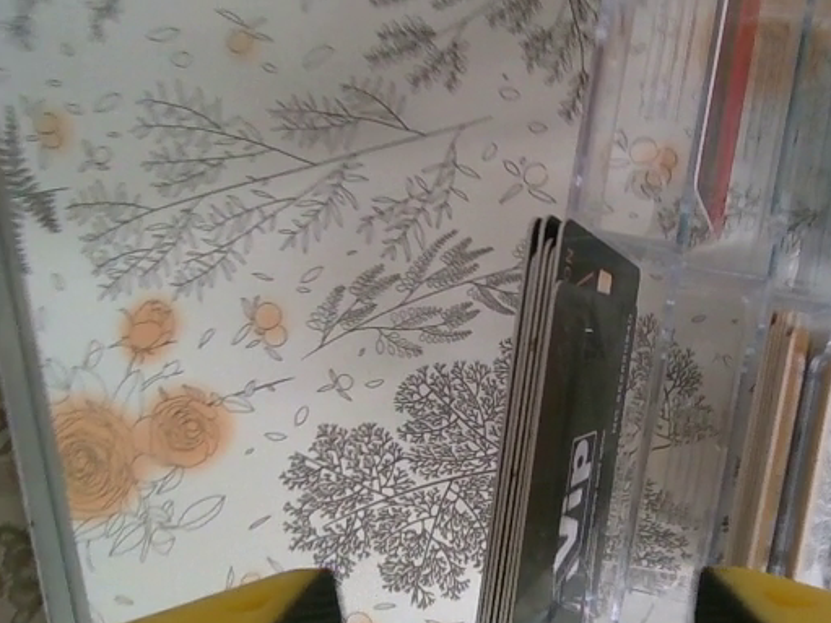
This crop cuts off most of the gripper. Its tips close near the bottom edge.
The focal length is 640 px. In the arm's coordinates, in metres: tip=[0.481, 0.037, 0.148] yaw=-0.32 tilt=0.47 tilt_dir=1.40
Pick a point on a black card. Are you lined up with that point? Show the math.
Black card: pixel (558, 495)
Where the gripper would land: (520, 578)
Gap right in the image ≈ 0.006 m
Gap up in the image ≈ 0.011 m
Image right, in the arm's axes = (cos(yaw), sin(yaw)) = (cos(-0.32), sin(-0.32)) = (0.949, -0.315)
Image up, in the arm's axes = (-sin(yaw), cos(yaw)) = (0.315, 0.949)
Move = gap right × image right + gap up × image up = 0.006 × (0.949, -0.315) + 0.011 × (0.315, 0.949) = (0.009, 0.009) m
New position = tip + move = (0.481, 0.037) + (0.009, 0.009) = (0.490, 0.046) m
Length of the move = √(0.009² + 0.009²) = 0.013 m
Lined up (within 0.02 m)? 0.013 < 0.02, so yes
